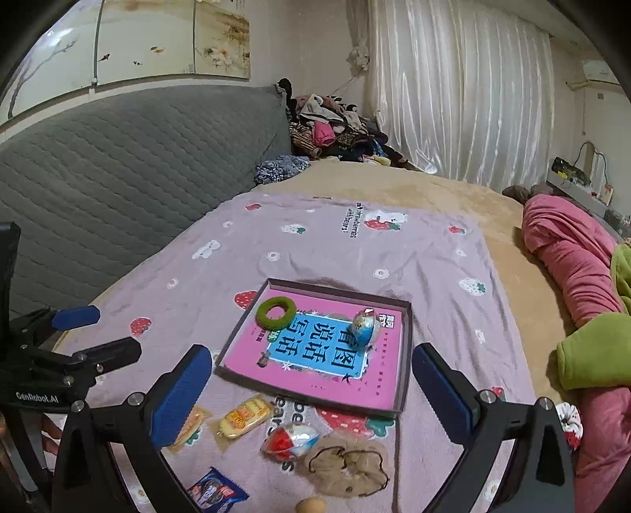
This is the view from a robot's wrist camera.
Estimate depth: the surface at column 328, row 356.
15.6 inches, roughly.
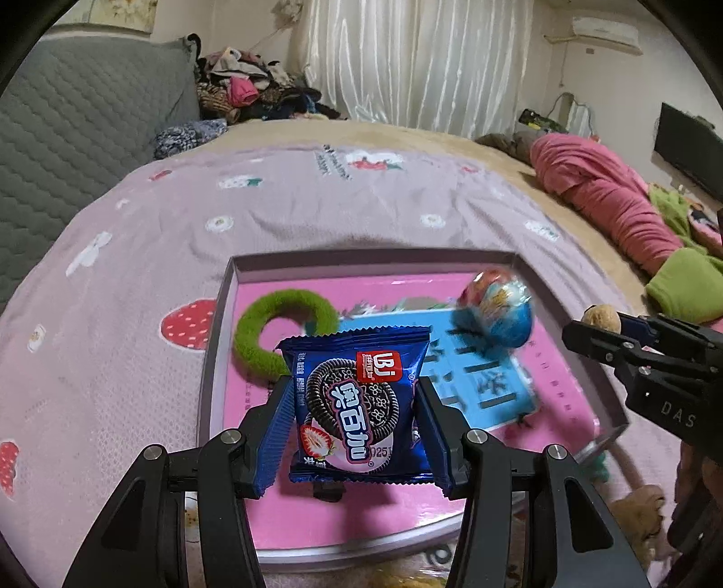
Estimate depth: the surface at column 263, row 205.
13.2 inches, roughly.
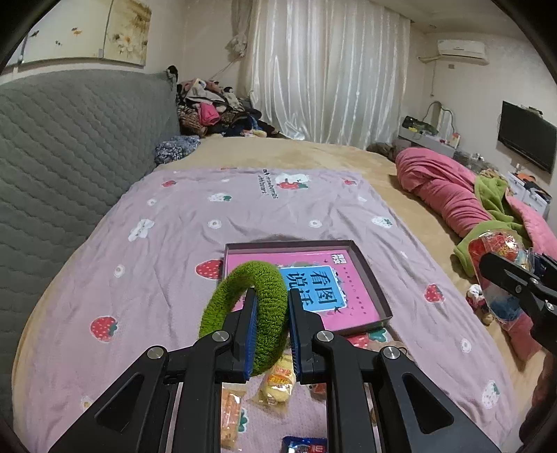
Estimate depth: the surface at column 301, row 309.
4.0 inches, roughly.
